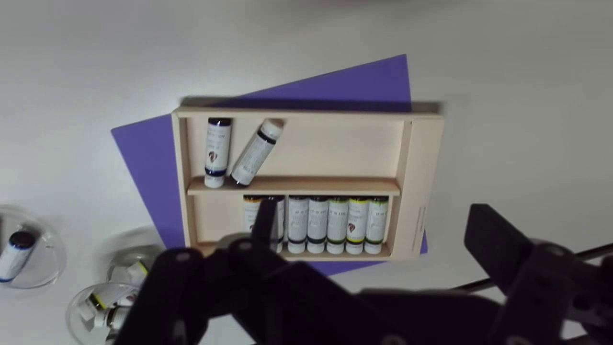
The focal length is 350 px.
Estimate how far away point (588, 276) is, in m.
0.11
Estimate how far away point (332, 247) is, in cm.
43.8
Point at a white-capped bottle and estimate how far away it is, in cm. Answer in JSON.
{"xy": [250, 162], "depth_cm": 38.5}
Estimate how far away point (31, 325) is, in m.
0.47
